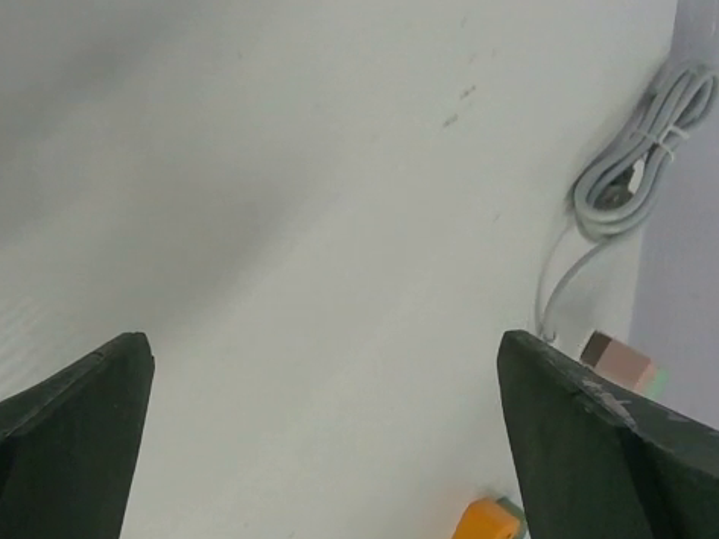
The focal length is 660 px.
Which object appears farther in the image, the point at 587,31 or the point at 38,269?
the point at 587,31

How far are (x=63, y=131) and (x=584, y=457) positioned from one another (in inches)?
5.39

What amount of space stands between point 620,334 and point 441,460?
34.8 centimetres

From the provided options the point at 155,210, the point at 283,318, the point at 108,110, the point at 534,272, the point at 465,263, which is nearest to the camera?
the point at 108,110

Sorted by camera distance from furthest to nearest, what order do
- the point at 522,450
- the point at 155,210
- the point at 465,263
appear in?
1. the point at 465,263
2. the point at 155,210
3. the point at 522,450

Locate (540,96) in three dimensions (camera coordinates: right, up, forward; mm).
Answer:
(95, 92, 350)

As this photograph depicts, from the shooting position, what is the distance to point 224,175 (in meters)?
0.204

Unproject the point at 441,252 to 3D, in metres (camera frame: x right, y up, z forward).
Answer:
(0.041, 0.008, 0.334)

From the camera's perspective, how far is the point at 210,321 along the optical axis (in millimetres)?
225

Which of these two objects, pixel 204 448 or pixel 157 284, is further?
pixel 204 448

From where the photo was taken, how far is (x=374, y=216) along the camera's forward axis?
0.275 meters

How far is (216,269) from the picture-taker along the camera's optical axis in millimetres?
217

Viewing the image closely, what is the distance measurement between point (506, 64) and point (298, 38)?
0.140 metres

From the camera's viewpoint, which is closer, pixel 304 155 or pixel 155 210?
pixel 155 210

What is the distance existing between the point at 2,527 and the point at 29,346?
0.104 meters

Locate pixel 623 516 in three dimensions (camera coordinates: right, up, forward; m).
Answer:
(0.034, -0.032, 0.087)

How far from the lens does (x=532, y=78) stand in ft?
1.102

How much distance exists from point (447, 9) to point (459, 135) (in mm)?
61

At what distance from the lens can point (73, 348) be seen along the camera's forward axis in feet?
0.607

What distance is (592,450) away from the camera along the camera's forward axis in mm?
97

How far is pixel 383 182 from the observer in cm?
27.1

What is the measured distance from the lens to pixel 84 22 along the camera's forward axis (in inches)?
5.99

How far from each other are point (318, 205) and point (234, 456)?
4.24 inches
